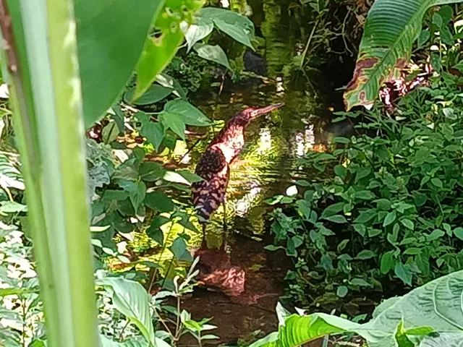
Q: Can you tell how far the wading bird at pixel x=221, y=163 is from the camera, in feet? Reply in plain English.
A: The z-distance from the camera to the wading bird at pixel x=221, y=163 is 14.9 ft.
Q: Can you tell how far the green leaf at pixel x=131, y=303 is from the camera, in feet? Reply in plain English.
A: The z-distance from the camera to the green leaf at pixel x=131, y=303 is 8.3 ft.
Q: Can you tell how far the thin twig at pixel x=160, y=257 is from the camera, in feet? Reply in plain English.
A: The z-distance from the camera to the thin twig at pixel x=160, y=257 is 13.8 ft.
